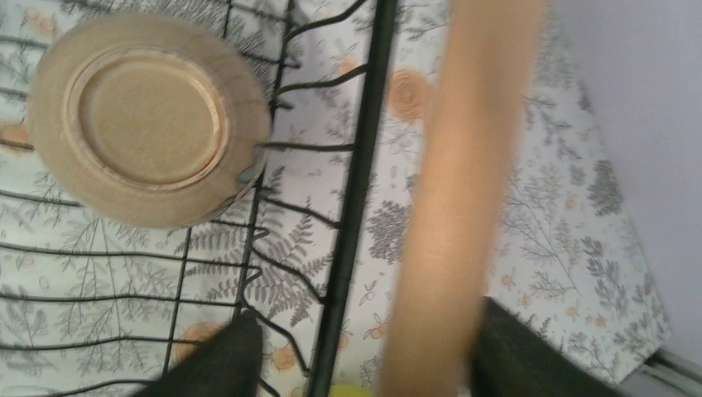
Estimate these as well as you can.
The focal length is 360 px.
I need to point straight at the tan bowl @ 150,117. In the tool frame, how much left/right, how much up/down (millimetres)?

Left: 87 mm / up: 41 mm.

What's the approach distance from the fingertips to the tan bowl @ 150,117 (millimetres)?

72 mm.

